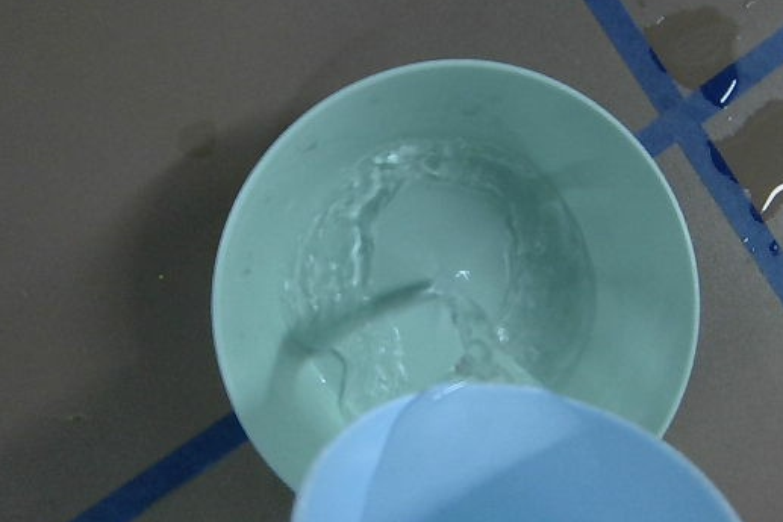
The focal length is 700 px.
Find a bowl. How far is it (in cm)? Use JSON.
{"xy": [456, 220], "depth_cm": 21.2}
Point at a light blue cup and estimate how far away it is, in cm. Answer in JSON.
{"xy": [473, 507], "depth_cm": 15.4}
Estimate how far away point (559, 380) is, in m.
0.211
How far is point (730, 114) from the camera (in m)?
0.228
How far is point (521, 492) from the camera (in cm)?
15.4
